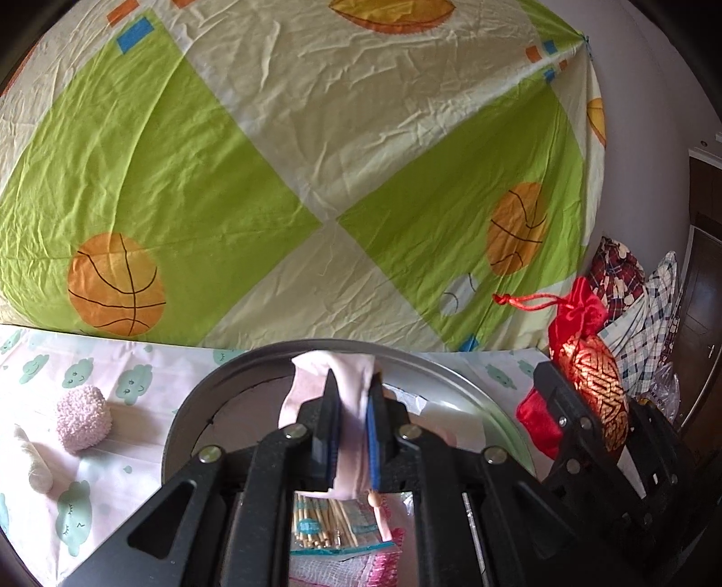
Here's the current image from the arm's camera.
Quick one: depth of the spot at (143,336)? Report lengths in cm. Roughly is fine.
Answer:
Depth: 29 centimeters.
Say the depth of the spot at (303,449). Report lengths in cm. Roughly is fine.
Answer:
Approximately 7 centimeters.
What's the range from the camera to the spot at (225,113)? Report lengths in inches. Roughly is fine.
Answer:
Maybe 7 inches.
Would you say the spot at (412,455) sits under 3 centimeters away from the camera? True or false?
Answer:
False.
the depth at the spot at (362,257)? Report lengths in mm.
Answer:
331 millimeters.
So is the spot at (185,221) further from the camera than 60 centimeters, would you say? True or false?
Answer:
False.
